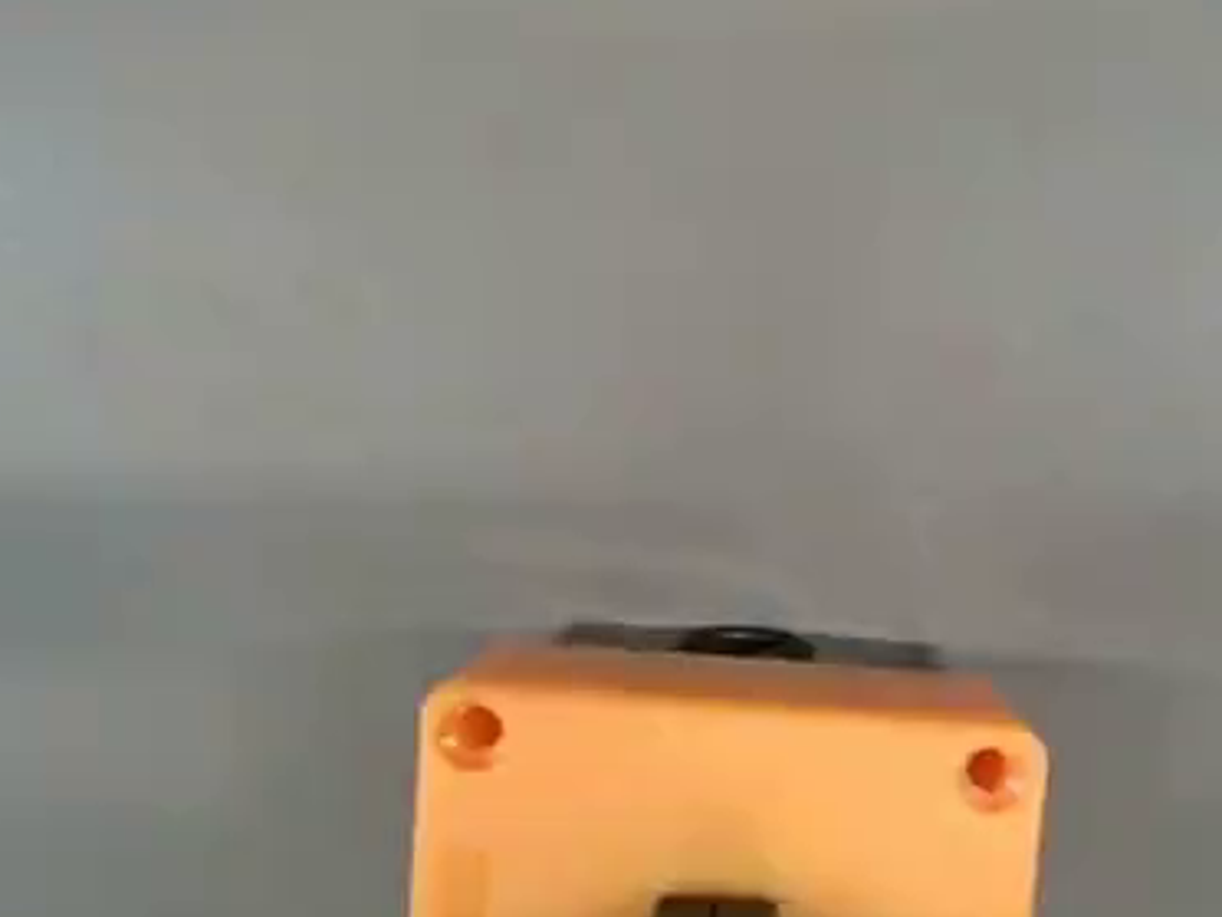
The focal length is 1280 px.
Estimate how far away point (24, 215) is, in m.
0.220
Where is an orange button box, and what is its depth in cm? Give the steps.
Pixel: (730, 849)
Edges: (410, 858), (1037, 878)
Apparent size = sqrt((1037 - 410)^2 + (878 - 858)^2) = 627 px
Actual size: about 8.1 cm
Depth = focal length * actual size / apparent size = 1280 * 8.1 / 627 = 16.5 cm
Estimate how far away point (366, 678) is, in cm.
22.7
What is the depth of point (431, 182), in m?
0.218
